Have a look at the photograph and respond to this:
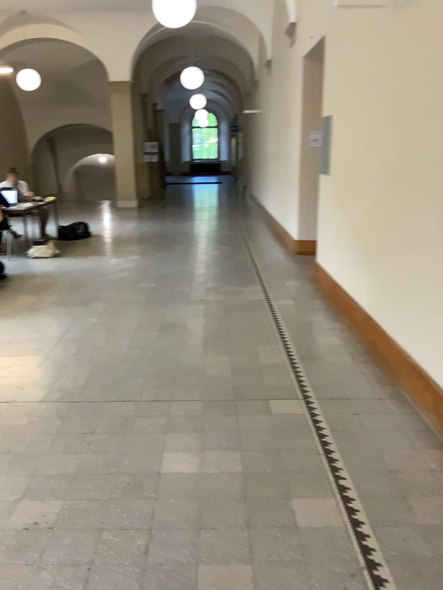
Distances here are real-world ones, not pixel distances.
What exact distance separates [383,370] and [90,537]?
2.34 metres

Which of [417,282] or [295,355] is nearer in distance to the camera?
[417,282]

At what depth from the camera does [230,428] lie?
3.10 m

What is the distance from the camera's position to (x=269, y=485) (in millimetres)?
2564

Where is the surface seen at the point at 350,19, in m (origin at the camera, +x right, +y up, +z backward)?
(1.06, 2.28, -4.61)

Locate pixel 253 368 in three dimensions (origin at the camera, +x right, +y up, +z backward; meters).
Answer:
(0.23, -0.52, -3.94)

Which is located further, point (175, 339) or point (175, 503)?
point (175, 339)

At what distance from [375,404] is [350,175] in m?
2.16

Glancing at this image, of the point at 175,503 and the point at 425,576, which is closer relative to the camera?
the point at 425,576

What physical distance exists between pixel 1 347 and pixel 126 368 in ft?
3.72

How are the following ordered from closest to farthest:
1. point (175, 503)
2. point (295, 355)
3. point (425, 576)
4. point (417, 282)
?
1. point (425, 576)
2. point (175, 503)
3. point (417, 282)
4. point (295, 355)

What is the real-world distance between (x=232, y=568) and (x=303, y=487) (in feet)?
1.99

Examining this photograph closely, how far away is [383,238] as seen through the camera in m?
3.83

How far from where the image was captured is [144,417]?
3214mm

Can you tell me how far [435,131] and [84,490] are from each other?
251 cm

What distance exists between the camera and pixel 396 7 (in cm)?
355

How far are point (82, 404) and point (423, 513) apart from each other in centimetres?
200

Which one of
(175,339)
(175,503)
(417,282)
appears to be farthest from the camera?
(175,339)

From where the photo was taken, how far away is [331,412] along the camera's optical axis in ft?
10.7

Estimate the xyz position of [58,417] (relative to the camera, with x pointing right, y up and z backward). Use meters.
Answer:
(-0.95, -0.71, -3.21)

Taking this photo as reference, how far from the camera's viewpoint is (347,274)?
491 centimetres

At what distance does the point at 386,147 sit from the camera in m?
3.74

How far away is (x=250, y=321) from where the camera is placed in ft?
16.2
